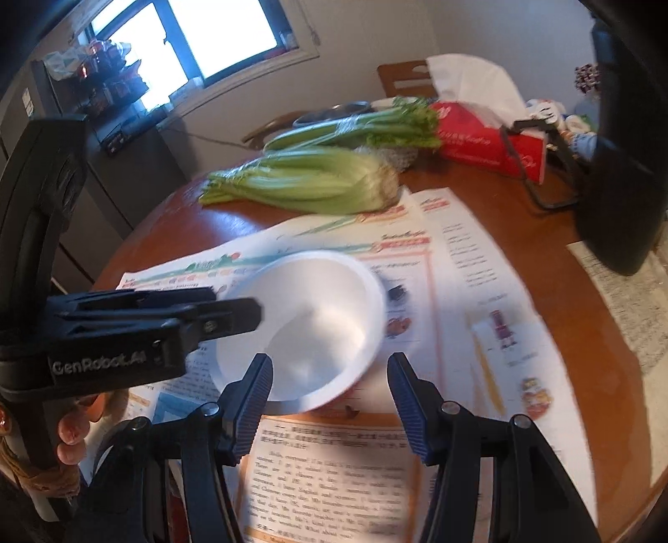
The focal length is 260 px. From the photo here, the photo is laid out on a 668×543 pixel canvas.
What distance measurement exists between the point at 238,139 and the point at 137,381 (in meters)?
1.438

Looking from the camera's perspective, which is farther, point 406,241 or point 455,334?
point 406,241

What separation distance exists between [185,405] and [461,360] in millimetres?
219

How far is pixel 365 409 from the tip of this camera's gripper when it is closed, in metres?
0.045

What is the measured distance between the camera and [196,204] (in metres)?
0.486

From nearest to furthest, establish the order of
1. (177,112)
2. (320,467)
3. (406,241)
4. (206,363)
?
(320,467)
(206,363)
(406,241)
(177,112)

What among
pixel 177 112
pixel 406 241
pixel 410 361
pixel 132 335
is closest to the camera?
pixel 132 335

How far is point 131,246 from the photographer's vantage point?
19.50 inches

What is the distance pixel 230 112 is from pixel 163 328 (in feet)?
4.636

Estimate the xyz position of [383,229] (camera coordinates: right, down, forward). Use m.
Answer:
(0.052, -0.063, 0.248)

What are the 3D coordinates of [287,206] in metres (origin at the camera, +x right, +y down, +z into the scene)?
(-0.057, -0.110, 0.312)

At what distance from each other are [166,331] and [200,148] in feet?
4.913

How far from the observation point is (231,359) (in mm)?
144

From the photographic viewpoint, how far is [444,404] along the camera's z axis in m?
0.074

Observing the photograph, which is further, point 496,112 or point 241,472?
point 496,112

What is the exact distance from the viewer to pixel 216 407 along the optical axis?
74 mm

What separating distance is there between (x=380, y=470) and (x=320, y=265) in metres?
0.132

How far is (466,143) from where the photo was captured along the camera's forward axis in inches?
10.20

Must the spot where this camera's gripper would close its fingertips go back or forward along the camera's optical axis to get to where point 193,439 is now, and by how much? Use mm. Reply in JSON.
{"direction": "back", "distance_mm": 72}

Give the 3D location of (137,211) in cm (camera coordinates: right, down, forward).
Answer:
(-85.7, -35.5, 85.1)

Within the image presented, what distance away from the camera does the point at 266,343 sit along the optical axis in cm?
17.0

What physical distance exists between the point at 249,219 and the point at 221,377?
10.71 inches

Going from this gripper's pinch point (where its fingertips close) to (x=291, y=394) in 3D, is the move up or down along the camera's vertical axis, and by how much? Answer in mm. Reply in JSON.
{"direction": "down", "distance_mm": 26}

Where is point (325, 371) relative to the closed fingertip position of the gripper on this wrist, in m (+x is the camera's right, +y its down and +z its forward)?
(-0.005, 0.013, 0.025)

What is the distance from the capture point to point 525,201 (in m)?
0.222

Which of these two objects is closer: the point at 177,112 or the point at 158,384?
the point at 158,384

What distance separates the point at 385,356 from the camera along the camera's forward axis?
0.541 feet
